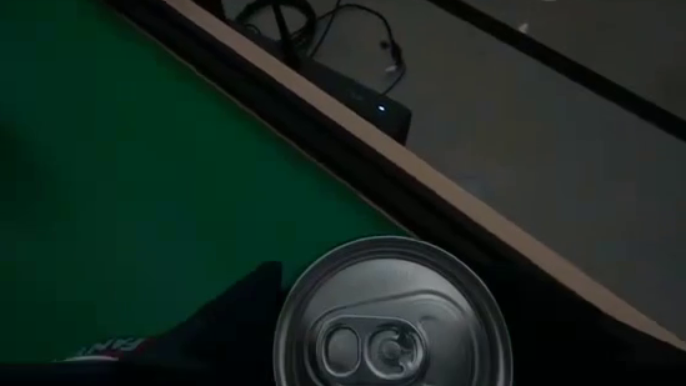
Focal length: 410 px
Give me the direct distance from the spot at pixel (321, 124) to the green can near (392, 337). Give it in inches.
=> approx. 6.6 in
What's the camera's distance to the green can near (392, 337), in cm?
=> approx. 8.8 cm
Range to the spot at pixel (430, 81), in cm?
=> approx. 112.2 cm
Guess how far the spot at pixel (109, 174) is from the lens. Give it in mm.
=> approx. 248 mm
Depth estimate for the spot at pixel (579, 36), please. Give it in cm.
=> approx. 118.2 cm
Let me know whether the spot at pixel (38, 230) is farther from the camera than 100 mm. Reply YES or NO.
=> YES
